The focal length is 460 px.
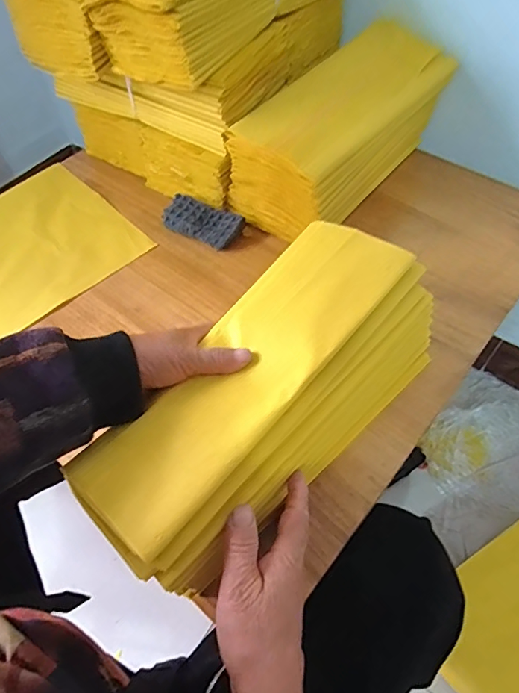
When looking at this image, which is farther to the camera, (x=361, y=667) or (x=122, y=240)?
(x=122, y=240)

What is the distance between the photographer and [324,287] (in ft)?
1.28

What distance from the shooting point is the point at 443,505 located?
33.69 inches

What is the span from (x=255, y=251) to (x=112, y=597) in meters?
0.64

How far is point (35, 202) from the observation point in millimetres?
662

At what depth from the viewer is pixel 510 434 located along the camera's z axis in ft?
3.00

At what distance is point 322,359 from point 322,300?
0.191 ft

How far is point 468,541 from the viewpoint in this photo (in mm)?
819

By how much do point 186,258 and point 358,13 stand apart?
1.448 ft

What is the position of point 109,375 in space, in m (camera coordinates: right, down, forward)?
(-0.122, 0.023, 0.373)

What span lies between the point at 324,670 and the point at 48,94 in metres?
1.39

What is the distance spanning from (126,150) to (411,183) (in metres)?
0.42

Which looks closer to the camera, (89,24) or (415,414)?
(415,414)

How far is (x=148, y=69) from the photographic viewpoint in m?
0.52

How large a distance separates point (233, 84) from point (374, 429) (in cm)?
41.1

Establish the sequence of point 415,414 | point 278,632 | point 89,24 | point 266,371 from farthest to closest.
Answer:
point 89,24
point 415,414
point 266,371
point 278,632

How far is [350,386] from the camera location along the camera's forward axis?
37.4 cm

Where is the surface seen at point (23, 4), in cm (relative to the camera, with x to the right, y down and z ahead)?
(-28.2, -40.8, 54.7)

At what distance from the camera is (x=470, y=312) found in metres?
0.53

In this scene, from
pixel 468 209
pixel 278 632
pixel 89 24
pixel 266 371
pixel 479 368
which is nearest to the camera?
pixel 278 632

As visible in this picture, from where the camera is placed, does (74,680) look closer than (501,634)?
Yes

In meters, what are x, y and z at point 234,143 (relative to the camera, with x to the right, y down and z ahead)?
(-0.030, -0.243, 0.549)

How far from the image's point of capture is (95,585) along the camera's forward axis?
2.609 feet
